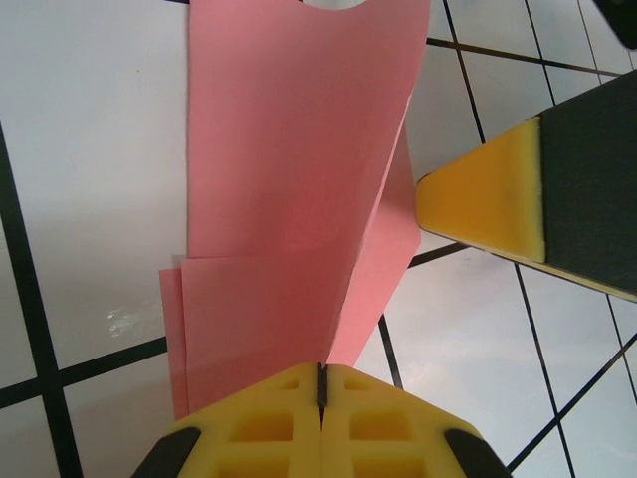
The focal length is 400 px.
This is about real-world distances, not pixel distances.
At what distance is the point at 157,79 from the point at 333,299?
0.278 feet

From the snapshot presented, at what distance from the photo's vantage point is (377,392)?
0.252ft

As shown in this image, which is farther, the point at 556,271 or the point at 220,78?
the point at 220,78

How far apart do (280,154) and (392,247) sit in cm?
5.6

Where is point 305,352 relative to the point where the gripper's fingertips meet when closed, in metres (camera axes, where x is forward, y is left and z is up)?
(0.029, 0.005, 0.000)

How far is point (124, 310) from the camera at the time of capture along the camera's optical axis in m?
0.098

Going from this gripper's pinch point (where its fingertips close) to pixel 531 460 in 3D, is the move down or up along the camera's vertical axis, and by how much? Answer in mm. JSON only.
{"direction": "down", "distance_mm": 68}

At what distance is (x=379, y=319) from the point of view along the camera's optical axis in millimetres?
144

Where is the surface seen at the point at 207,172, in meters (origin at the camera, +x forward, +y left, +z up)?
(0.116, 0.032, 0.020)

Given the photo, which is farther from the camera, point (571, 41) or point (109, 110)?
point (571, 41)

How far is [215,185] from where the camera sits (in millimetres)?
117

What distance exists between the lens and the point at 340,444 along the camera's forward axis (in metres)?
0.060

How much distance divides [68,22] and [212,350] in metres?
0.094

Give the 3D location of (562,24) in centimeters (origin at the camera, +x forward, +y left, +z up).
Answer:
(29.6, -18.7, 16.5)

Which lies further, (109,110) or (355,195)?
(355,195)

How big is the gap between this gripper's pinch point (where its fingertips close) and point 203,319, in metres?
0.038

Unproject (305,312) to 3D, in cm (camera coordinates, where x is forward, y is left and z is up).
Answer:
(12.5, 0.4, -2.2)

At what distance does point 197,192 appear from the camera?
0.114 m

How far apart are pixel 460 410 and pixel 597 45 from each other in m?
0.345

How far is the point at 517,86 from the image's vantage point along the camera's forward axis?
0.778 feet

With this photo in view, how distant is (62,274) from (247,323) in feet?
0.160

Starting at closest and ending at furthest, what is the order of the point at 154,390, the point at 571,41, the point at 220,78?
1. the point at 154,390
2. the point at 220,78
3. the point at 571,41

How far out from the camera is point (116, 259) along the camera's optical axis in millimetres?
99

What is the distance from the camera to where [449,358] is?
16.2 centimetres

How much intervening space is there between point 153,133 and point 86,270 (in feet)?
0.135

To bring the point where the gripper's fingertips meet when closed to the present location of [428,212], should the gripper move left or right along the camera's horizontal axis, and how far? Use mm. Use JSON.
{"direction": "right", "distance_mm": 32}

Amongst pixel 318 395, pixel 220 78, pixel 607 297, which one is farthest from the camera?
pixel 607 297
